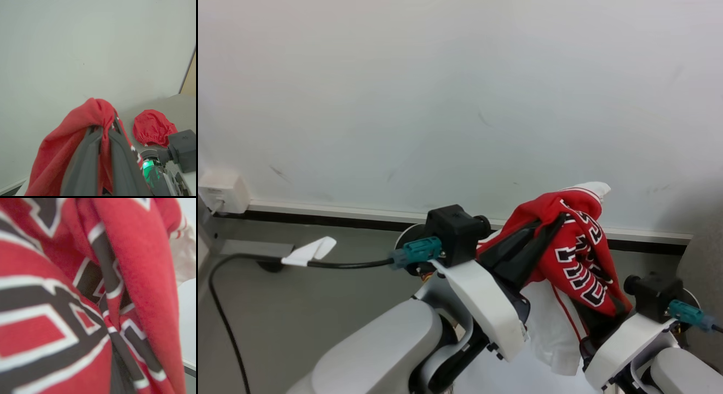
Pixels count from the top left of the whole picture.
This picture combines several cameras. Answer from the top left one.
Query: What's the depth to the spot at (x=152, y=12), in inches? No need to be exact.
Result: 32 in
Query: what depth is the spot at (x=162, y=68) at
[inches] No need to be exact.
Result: 44 in
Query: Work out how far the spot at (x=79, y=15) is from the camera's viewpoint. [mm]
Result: 539 mm
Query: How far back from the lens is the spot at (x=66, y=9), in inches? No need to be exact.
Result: 20 in
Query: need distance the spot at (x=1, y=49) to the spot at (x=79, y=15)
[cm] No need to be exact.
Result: 31 cm
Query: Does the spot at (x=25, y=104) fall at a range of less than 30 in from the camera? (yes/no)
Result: Yes
